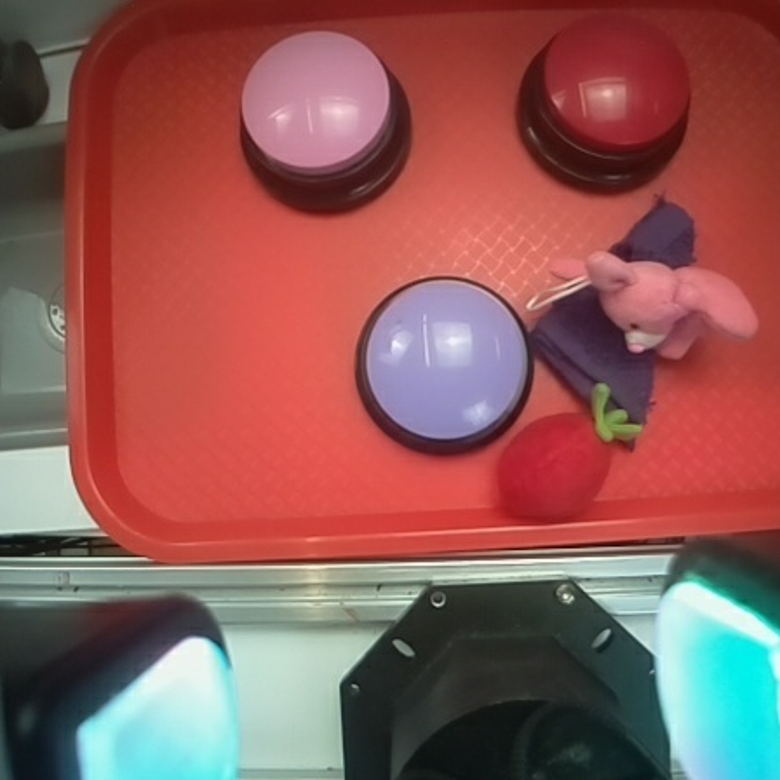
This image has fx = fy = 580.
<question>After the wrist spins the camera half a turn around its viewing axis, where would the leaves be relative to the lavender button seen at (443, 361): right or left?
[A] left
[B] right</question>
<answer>A</answer>
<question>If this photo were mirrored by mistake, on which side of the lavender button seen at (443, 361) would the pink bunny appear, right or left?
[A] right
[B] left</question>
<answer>B</answer>
